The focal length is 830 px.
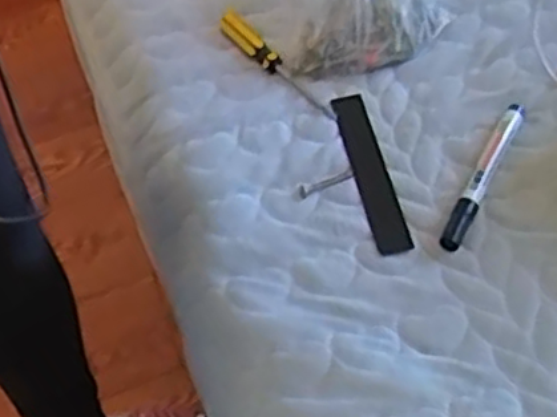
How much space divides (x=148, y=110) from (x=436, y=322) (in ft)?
0.955

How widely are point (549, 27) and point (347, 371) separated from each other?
1.104ft

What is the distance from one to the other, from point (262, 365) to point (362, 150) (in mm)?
189

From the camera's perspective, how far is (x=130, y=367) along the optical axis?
1036mm

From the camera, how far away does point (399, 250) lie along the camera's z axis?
1.755 ft

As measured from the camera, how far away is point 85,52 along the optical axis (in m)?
0.773

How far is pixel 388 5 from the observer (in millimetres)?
647

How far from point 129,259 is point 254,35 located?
0.491 metres

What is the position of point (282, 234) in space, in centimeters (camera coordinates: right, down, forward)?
(0.4, 1.8, 55.9)

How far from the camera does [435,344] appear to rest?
0.490 m

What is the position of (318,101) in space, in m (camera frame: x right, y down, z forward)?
(0.032, -0.080, 0.641)

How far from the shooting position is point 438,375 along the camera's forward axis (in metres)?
0.474

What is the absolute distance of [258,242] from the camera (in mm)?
556

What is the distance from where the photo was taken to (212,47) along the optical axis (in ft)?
2.257

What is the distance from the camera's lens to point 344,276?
0.533m

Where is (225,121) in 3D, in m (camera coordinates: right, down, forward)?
(-0.038, -0.063, 0.630)
